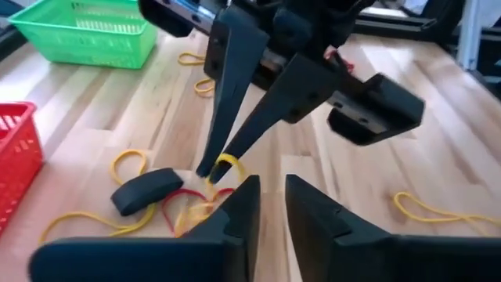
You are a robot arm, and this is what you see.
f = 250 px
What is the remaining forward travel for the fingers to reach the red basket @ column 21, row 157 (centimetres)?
8.5 cm
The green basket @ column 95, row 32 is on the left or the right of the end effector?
Left
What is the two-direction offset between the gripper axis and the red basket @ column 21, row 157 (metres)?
0.192 m left / 0.022 m down
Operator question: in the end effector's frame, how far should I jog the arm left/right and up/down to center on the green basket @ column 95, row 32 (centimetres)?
20.1 cm left / 7.8 cm up
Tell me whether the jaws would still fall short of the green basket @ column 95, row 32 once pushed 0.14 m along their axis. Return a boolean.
True
